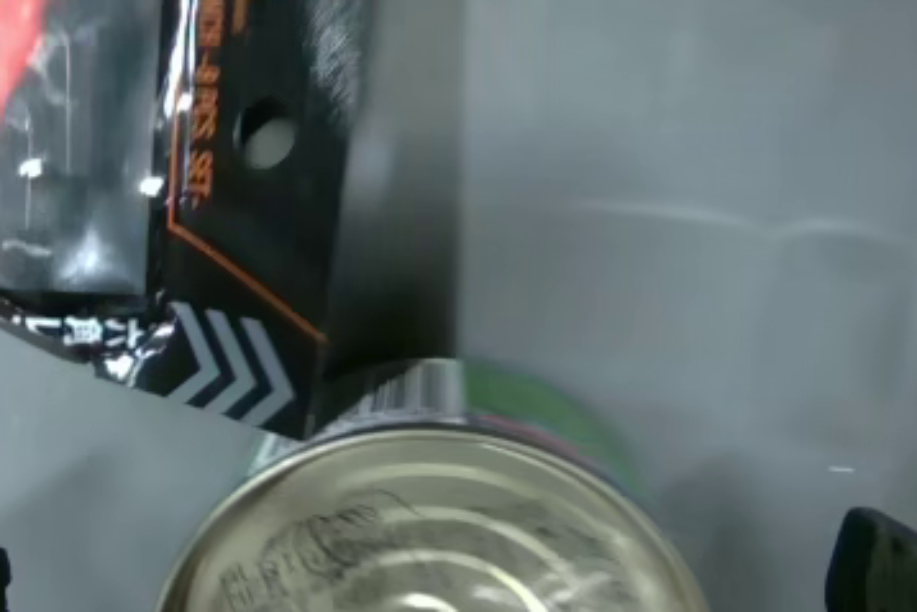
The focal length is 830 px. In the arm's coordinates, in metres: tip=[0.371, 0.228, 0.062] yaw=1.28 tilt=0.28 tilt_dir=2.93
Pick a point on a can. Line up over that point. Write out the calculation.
Can: pixel (429, 577)
Spot straight below the gripper: (411, 496)
Offset right in the image ≈ 0.003 m
Offset up in the image ≈ -0.013 m
Image right, in the arm's axes = (cos(yaw), sin(yaw)) = (cos(1.28), sin(1.28)) = (0.287, 0.958)
Image up, in the arm's axes = (-sin(yaw), cos(yaw)) = (-0.958, 0.287)
Move = offset right * image right + offset up * image up = 0.003 * (0.287, 0.958) + (-0.013) * (-0.958, 0.287) = (0.013, -0.001) m
New position = tip + move = (0.371, 0.228) + (0.013, -0.001) = (0.384, 0.227) m
Length of the move = sqrt(0.013^2 + (-0.001)^2) = 0.013 m
Lined up before moving (within 0.02 m)? 0.013 < 0.02, so yes
